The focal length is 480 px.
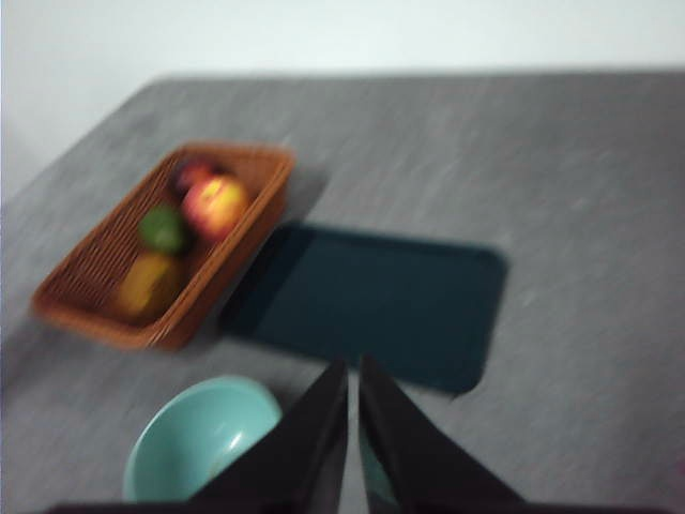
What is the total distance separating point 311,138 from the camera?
0.696 metres

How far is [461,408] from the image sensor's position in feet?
1.263

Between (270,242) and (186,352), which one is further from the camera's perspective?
(270,242)

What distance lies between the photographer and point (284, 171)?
0.551 meters

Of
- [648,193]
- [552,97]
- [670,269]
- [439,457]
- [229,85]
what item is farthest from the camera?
[229,85]

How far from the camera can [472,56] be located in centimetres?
70.4

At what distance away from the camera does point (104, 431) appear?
44.9cm

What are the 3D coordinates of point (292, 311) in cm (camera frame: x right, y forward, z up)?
(-5.9, 48.7, -5.6)

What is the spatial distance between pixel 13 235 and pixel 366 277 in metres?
0.557

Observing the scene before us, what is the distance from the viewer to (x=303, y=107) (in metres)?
0.764

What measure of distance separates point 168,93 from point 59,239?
38.0 cm

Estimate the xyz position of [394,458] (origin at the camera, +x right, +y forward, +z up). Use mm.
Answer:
(7, 76, -32)

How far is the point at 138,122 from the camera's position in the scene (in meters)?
0.866

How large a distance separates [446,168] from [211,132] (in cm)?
40.4

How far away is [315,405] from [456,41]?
2.326 ft

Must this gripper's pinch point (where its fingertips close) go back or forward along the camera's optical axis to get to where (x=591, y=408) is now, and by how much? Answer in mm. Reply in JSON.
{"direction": "forward", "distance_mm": 240}

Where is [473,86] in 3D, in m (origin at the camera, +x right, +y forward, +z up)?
(0.175, 0.692, 0.242)

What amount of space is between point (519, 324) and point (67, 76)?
113.9 centimetres

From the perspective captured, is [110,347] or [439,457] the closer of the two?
[439,457]

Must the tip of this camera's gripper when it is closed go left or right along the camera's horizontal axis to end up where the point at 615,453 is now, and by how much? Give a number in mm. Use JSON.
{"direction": "right", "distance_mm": 184}

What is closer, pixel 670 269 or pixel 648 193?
pixel 670 269

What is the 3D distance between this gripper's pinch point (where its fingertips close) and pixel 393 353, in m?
0.312

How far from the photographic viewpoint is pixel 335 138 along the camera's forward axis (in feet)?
2.235

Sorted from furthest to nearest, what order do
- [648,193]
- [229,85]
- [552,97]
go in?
[229,85]
[552,97]
[648,193]

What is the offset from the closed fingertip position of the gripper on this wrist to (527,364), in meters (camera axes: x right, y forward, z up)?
(0.143, 0.274, -0.060)

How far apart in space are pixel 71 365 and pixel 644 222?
0.597 m

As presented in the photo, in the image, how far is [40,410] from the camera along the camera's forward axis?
482mm
